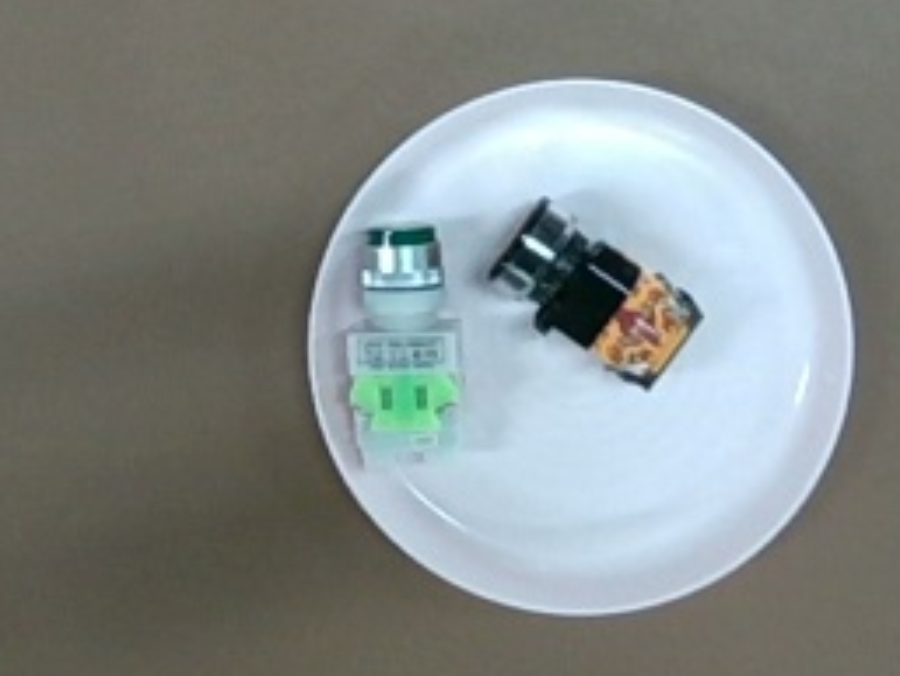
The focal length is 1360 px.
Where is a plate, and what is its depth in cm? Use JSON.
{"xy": [597, 492], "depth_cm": 47.9}
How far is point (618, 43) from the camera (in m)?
0.464
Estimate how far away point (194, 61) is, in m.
0.472
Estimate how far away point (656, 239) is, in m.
0.466
